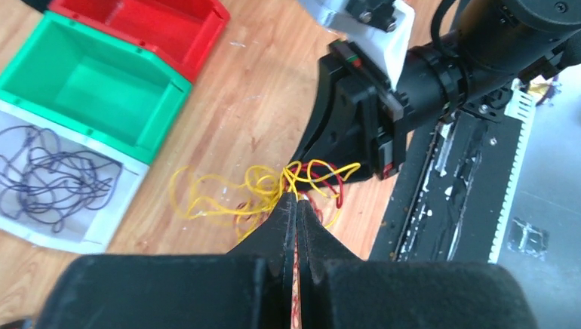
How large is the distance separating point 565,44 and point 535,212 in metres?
0.32

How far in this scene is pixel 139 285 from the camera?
0.108 feet

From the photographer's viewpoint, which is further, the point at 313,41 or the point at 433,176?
the point at 313,41

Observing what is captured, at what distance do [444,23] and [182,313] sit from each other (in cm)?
60.8

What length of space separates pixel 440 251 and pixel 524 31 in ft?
1.11

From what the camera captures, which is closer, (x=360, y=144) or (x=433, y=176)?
(x=360, y=144)

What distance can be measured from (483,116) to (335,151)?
35.0 cm

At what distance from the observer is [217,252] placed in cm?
42.2

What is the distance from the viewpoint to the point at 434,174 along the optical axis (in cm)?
46.4

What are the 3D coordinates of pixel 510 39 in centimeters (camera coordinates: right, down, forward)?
(12.4, -7.0, 17.8)

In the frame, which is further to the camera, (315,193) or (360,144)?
(315,193)

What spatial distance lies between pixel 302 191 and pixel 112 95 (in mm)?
333

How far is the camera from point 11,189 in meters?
0.39

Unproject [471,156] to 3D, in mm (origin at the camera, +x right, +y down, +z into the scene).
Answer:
(266, -12, 471)

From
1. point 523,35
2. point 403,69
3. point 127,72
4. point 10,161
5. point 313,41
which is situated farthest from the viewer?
point 313,41

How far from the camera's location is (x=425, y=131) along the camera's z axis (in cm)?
48.1

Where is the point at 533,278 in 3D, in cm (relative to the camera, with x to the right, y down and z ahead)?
(33.3, 15.6, 43.6)

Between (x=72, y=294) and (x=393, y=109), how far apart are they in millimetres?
191

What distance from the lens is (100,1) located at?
45.4 cm

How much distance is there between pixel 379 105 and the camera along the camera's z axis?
0.21 meters

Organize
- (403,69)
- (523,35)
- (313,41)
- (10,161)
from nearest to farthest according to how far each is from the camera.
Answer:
1. (523,35)
2. (403,69)
3. (10,161)
4. (313,41)

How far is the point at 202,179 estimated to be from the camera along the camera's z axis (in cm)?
44.1

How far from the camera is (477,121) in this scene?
0.48 m
